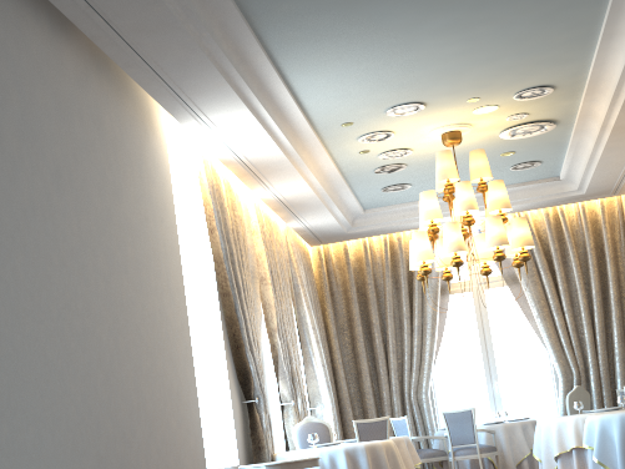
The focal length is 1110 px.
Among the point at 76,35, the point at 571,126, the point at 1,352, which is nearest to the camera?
the point at 1,352

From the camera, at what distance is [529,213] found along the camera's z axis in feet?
59.0

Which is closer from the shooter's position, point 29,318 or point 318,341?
point 29,318

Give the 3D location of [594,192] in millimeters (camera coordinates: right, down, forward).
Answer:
(4183, -605, 17191)

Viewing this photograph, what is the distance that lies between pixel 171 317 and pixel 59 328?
2817mm

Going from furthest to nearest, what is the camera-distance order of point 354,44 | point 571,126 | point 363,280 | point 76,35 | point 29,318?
1. point 363,280
2. point 571,126
3. point 354,44
4. point 76,35
5. point 29,318

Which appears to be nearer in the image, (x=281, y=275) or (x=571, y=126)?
(x=571, y=126)

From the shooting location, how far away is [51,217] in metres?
7.35

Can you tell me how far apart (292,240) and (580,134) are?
4.56 metres

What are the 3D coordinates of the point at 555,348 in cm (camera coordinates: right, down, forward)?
(370, 176, 1737)

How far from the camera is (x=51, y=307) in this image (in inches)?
278

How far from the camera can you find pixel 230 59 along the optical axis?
931cm

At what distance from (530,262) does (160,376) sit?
973 centimetres

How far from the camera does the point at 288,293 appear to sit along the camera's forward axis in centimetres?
1537

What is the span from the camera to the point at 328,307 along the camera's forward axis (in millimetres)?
18131

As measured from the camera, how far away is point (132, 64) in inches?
347

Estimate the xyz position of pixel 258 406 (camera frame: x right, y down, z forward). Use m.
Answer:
(-0.59, 1.91, 12.22)

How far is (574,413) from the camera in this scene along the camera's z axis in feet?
51.6

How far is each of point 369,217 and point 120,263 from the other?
9.13 meters

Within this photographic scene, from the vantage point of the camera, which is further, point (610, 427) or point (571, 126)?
point (571, 126)

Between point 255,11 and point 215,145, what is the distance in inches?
111

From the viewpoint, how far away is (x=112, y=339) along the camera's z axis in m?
8.18

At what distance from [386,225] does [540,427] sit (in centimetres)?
438
